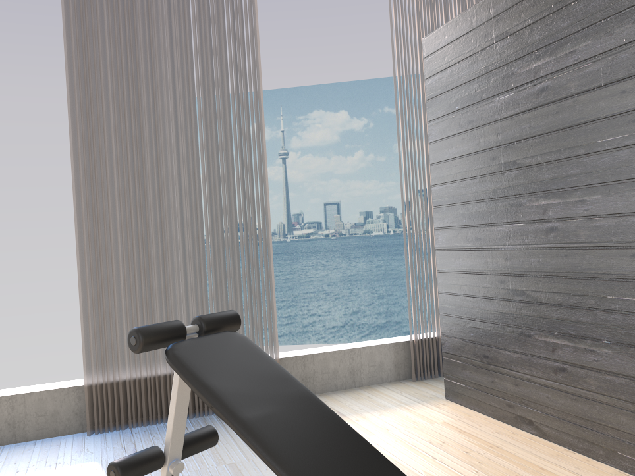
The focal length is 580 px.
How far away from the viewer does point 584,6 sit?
2.35 meters

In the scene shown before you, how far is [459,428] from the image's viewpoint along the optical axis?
2.92 meters

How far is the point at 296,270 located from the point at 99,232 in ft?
99.0

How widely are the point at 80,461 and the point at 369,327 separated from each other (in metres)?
30.4

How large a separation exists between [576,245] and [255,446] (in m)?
1.63

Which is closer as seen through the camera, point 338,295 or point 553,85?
point 553,85

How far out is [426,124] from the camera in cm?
399

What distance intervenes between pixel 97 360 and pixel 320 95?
31147 millimetres

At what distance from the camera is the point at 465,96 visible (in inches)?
123

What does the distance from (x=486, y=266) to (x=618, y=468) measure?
109 centimetres

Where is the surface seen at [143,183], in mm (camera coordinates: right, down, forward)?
(-987, -311, 3315)

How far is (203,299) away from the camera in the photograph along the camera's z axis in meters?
3.42

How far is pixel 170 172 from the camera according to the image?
3.37 metres

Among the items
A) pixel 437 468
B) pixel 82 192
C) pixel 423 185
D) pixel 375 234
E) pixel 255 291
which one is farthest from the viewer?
pixel 375 234

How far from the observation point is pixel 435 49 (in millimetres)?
3343

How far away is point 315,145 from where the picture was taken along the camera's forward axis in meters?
33.1

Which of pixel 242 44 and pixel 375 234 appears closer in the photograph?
pixel 242 44

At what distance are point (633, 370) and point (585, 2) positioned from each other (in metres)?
1.46

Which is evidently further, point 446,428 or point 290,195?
point 290,195

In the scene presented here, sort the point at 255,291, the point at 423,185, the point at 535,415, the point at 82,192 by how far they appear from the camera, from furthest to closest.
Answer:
the point at 423,185 > the point at 255,291 > the point at 82,192 > the point at 535,415

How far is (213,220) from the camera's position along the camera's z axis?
11.3 ft

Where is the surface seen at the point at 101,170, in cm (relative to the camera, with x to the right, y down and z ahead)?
(-120, -38, 323)

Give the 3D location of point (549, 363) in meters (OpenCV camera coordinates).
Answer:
(1.05, 0.57, 2.65)
